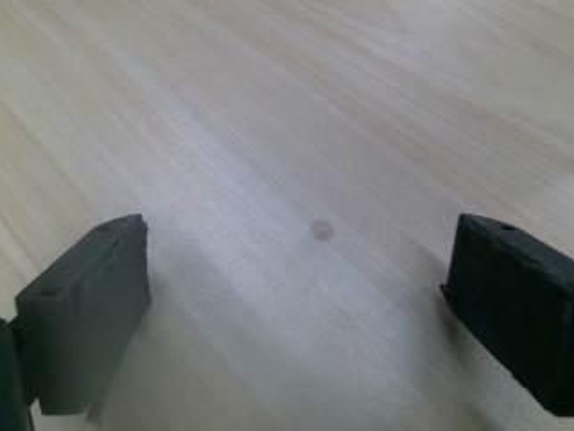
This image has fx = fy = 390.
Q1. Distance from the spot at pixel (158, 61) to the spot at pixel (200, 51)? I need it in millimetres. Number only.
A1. 16

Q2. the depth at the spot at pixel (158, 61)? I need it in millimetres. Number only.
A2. 145

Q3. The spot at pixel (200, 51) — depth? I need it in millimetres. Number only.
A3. 147

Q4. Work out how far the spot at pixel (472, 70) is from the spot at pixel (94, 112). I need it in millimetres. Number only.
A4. 137

